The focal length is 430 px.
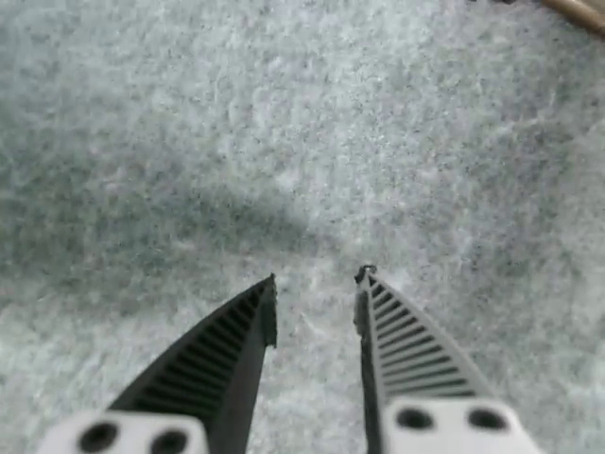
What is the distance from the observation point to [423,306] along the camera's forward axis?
0.155 meters

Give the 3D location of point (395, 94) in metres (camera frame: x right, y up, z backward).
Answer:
(0.034, 0.048, -0.157)

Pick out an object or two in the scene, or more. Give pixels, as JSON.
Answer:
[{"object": "blurred brownish rod", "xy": [576, 10]}]

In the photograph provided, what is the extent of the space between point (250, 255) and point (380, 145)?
0.201 feet

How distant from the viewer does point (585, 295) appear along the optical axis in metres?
0.166

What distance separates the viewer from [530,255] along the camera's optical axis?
6.40 inches

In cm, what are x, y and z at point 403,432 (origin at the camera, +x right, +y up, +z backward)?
(1.7, -3.4, -7.1)

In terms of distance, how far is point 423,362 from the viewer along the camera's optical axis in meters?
0.088

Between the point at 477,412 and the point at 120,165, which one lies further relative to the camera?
the point at 120,165

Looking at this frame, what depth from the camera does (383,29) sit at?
0.517ft

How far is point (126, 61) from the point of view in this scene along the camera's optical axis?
14.3 centimetres

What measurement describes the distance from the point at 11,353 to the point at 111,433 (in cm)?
8.4

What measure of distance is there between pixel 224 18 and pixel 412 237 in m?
0.102

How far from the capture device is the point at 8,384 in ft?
0.438

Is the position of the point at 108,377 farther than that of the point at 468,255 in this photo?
No

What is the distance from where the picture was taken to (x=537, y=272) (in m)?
0.163

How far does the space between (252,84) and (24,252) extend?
0.092 m
